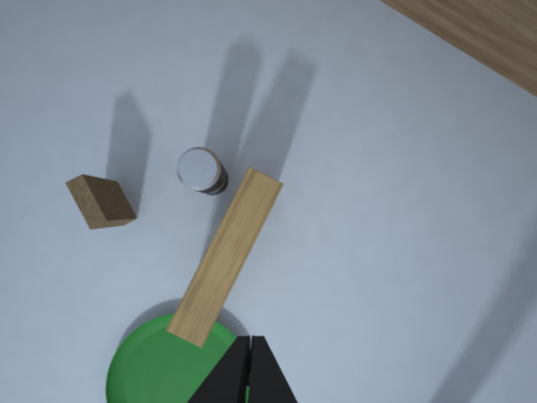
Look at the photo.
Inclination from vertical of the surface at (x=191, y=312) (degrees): 90
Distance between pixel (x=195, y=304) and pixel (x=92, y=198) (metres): 0.190
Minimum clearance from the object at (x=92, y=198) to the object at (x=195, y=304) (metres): 0.133
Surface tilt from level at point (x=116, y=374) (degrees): 27
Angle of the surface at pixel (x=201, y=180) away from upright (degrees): 89
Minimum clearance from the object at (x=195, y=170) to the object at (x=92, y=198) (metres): 0.110
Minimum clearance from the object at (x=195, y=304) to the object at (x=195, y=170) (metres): 0.027
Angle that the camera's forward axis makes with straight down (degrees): 4
